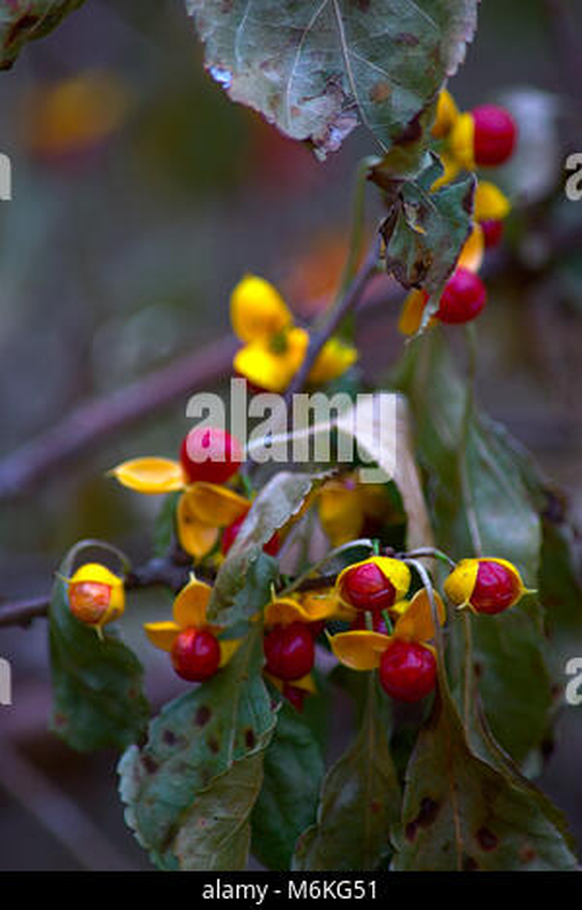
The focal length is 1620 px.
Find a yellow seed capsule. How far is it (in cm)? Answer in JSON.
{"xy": [485, 585], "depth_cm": 19.5}
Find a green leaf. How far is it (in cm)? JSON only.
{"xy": [482, 528], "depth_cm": 22.8}
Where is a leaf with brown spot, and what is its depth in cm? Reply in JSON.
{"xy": [196, 755], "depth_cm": 21.1}
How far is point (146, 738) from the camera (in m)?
0.214
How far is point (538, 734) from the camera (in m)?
0.225
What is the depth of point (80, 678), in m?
0.215
